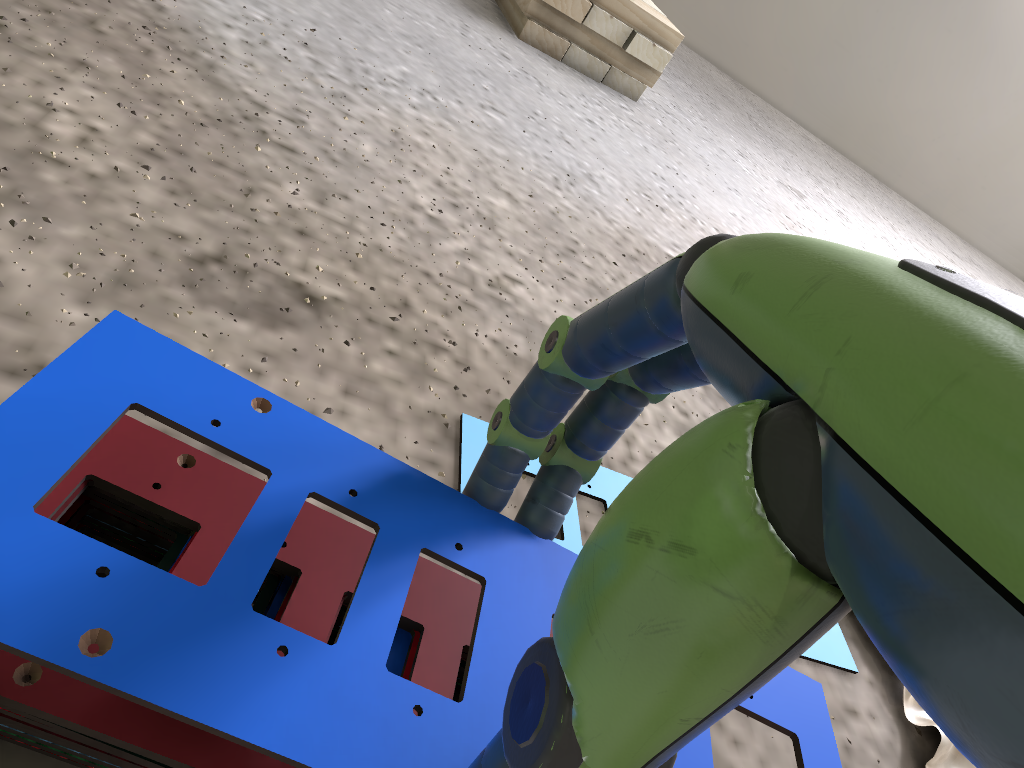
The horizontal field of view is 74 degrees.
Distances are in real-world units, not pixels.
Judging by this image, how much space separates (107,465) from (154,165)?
213 millimetres

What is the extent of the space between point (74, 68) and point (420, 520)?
34.7cm

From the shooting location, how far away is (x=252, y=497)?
0.21 meters

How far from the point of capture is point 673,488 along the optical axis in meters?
0.08

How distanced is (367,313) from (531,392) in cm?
19.5

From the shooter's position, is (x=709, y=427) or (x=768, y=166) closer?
(x=709, y=427)

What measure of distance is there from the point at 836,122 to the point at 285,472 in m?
2.37

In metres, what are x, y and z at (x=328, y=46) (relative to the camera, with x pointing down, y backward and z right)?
(-0.282, -0.567, -0.153)

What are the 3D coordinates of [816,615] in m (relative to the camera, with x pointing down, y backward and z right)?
(0.027, -0.078, 0.035)

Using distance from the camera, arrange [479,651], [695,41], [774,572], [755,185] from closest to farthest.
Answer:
[774,572], [479,651], [755,185], [695,41]

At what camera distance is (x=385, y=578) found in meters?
0.17

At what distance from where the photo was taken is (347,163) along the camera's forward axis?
1.482ft

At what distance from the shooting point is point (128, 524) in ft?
0.68

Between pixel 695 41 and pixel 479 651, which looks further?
pixel 695 41

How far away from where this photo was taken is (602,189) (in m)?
0.69

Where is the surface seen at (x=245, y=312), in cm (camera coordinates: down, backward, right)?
(-3.3, -31.0, -12.2)

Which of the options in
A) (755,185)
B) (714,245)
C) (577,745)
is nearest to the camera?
(577,745)

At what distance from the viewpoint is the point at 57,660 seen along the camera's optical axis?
118 millimetres

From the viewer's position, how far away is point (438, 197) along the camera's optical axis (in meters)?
0.49

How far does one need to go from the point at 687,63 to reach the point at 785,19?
1.456ft

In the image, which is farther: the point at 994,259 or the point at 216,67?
the point at 994,259

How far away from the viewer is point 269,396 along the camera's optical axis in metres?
0.18

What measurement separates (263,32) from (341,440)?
460mm
